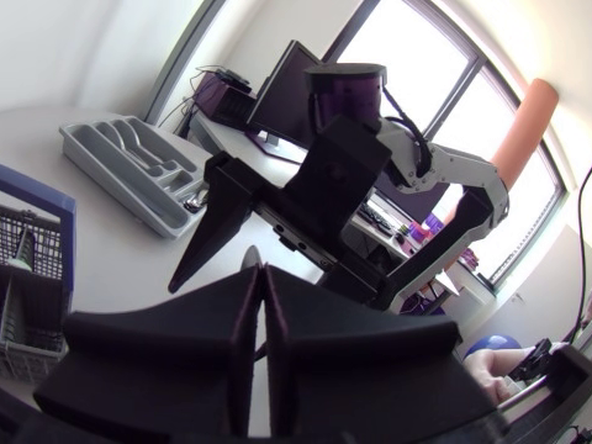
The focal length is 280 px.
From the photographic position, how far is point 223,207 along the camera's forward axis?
6.94 inches

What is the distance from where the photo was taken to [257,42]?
1.82m

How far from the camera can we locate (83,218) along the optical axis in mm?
370

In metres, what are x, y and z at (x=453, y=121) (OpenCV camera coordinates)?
(1.469, -0.872, 2.154)

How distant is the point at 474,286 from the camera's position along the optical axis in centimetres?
292.0

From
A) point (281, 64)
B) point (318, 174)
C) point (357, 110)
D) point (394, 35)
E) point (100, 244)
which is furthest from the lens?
point (394, 35)

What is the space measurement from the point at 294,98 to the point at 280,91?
3.90 inches

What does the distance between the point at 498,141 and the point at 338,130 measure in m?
2.98

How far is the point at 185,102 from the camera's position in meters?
1.32

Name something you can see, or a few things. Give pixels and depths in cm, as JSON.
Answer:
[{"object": "tray", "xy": [136, 167], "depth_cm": 49.9}]

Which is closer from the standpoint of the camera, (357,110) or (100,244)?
(357,110)

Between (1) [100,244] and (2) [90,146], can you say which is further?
(2) [90,146]

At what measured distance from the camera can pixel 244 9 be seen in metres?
1.49

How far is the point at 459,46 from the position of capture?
5.942ft

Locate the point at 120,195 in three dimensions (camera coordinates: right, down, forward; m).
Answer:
(-0.325, -0.045, 0.445)

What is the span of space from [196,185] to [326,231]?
0.53 m

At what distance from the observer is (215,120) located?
1263 millimetres

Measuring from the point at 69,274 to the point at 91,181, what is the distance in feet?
1.22
